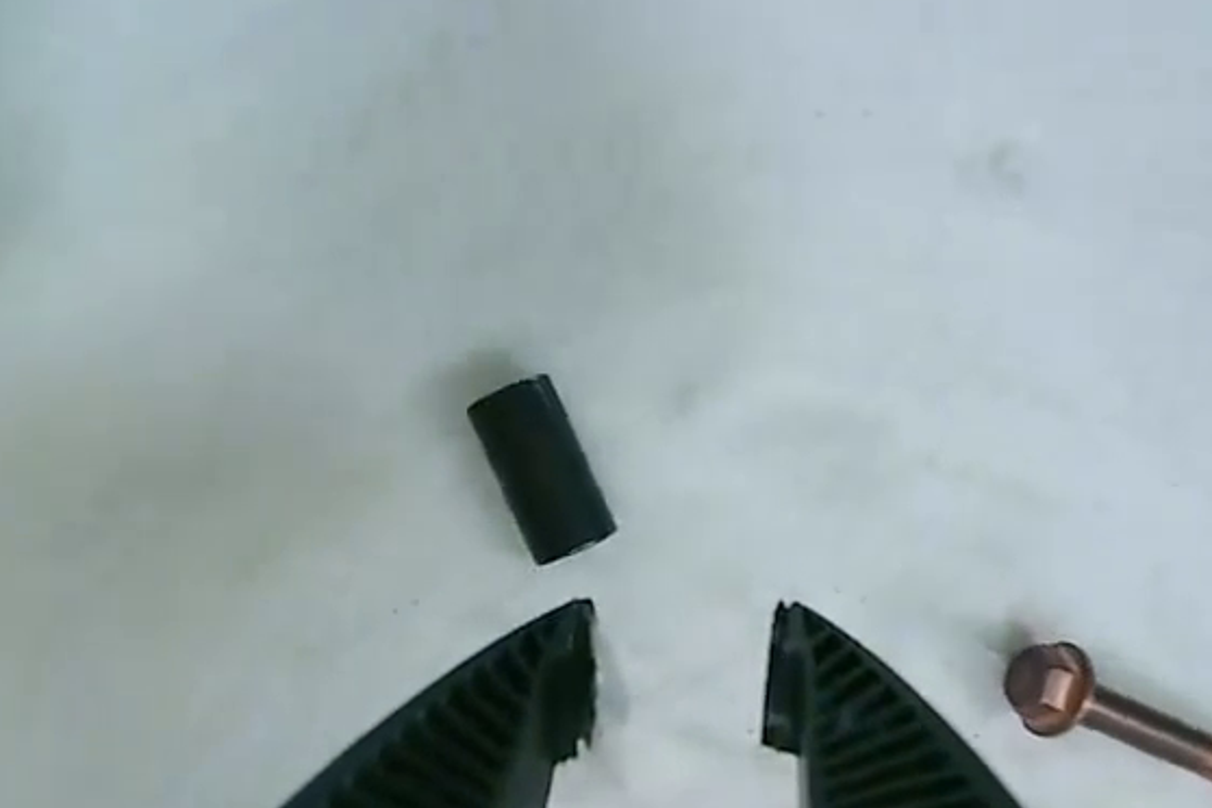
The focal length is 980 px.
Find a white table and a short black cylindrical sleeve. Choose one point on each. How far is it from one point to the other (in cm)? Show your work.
White table: pixel (924, 224), depth ~ 20.7 cm
Short black cylindrical sleeve: pixel (539, 468), depth ~ 18.1 cm
Offset in the image plane ~ 9.3 cm
Depth offset = 20.7 - 18.1 = 2.6 cm
Total distance = sqrt(offset in the image plane**2 + depth offset**2) = sqrt(9.3**2 + 2.6**2) = 9.7 cm
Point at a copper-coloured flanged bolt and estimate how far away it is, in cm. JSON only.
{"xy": [1141, 720], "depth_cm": 20.1}
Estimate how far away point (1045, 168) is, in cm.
21.1
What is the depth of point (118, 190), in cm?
18.5
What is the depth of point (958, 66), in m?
0.21
